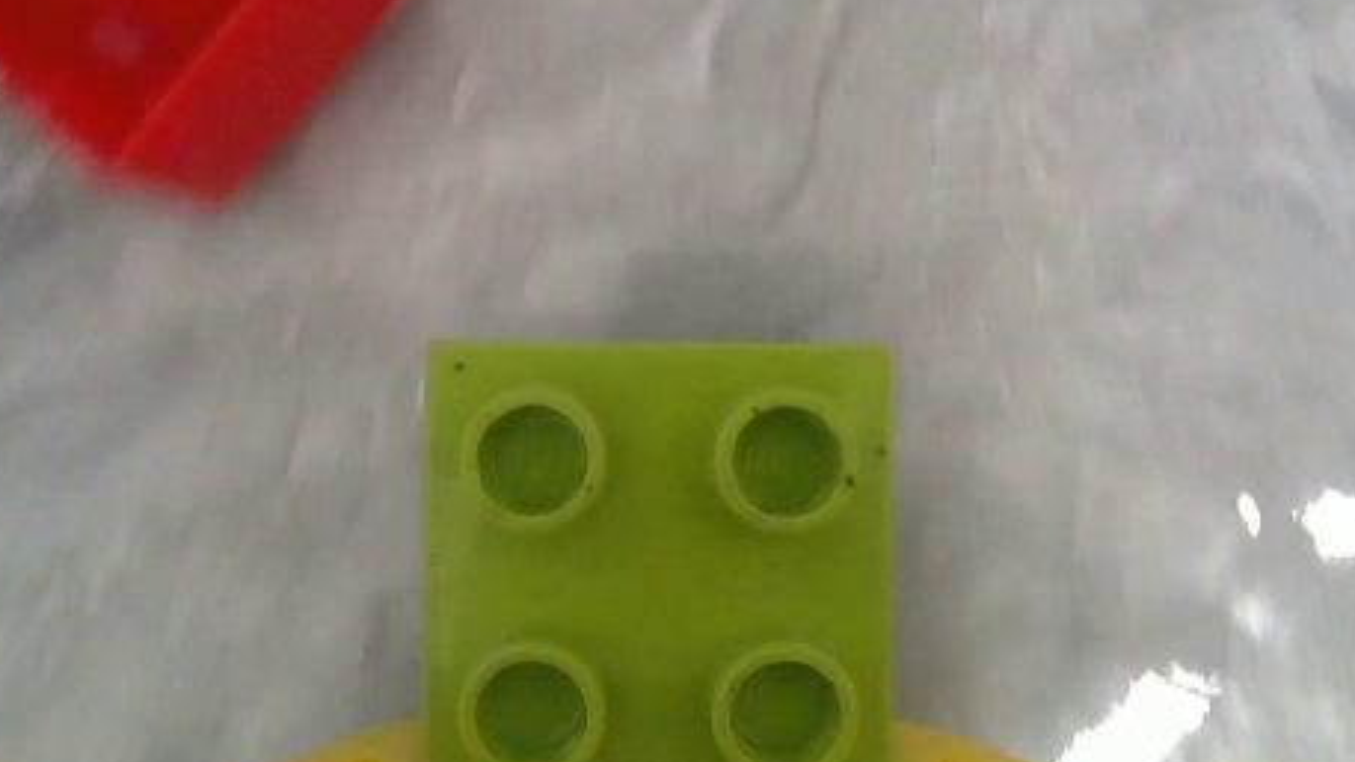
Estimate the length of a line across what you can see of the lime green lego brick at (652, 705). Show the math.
Physical size ≈ 3.0 cm
Endpoints: (426, 704), (889, 708)
Size in the image = sqrt((889 - 426)^2 + (708 - 704)^2) = 463 px
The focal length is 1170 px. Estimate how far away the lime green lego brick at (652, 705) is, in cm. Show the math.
Depth = focal length * physical size / size in the image = 1170 * 3.0 / 463 = 7.6 cm
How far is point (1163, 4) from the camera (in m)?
0.104
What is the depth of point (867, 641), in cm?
7.6
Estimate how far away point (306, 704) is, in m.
0.107
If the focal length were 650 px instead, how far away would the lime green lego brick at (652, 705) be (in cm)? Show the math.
Depth = focal length * physical size / size in the image = 650 * 3.0 / 463 = 4.2 cm
